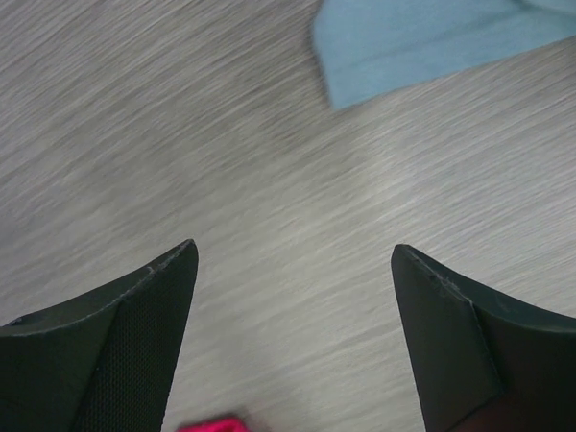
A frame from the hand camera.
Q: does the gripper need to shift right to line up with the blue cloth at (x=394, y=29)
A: Yes
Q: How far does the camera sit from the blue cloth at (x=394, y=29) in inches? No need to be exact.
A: 9
